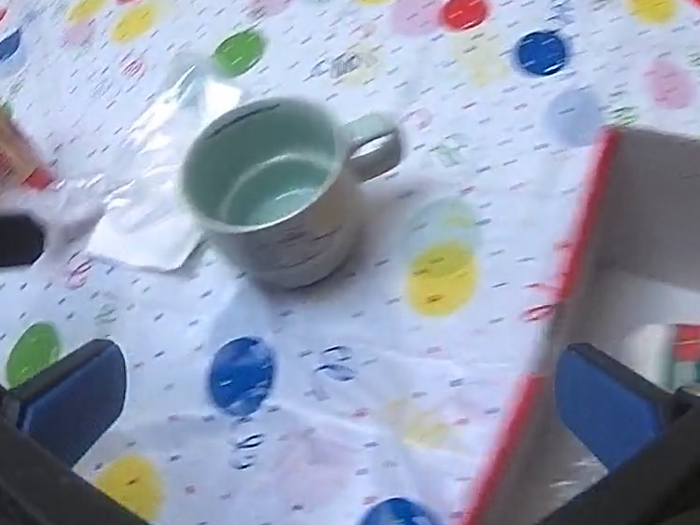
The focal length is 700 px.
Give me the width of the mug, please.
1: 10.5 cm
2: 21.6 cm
1
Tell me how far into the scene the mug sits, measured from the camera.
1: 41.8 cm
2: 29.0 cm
1
